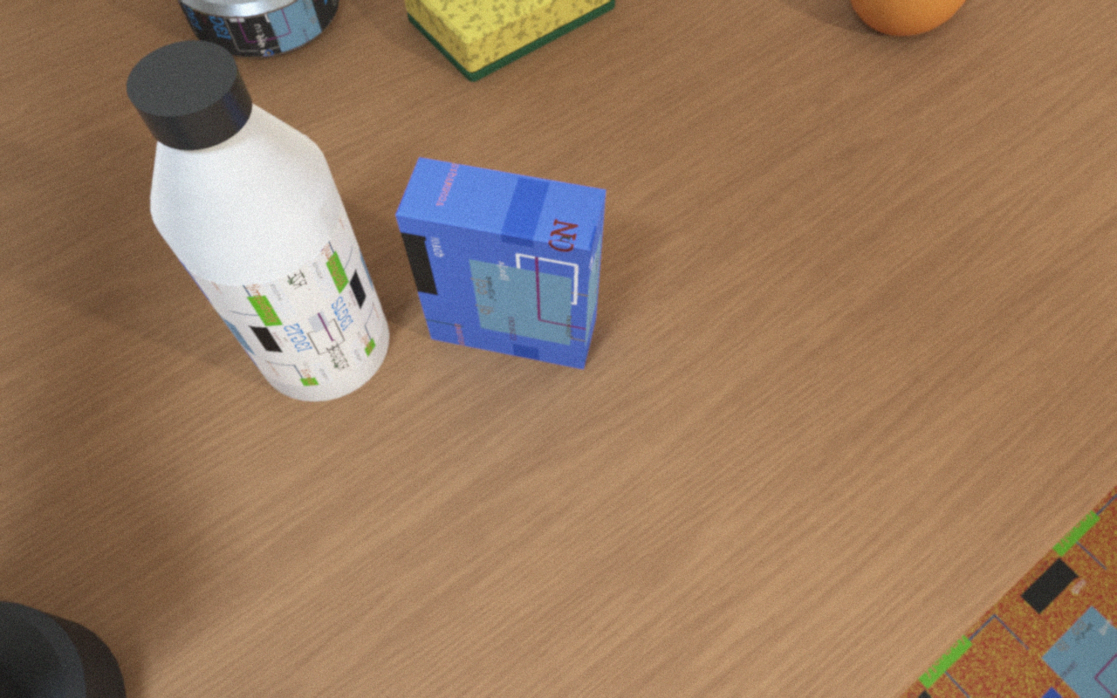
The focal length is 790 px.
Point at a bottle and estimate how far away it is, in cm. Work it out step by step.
Location: (257, 224)
Endpoints: (186, 269), (328, 167)
Size in pixels = sqrt((328 - 186)**2 + (269 - 167)**2) = 175 px
True size ~ 5.6 cm
Depth = focal length * true size / size in pixels = 790 * 5.6 / 175 = 25.3 cm
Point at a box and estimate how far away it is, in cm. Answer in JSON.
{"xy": [504, 259], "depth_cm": 28.3}
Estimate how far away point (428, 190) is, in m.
0.278
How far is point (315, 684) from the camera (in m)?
0.283
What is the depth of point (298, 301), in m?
0.274
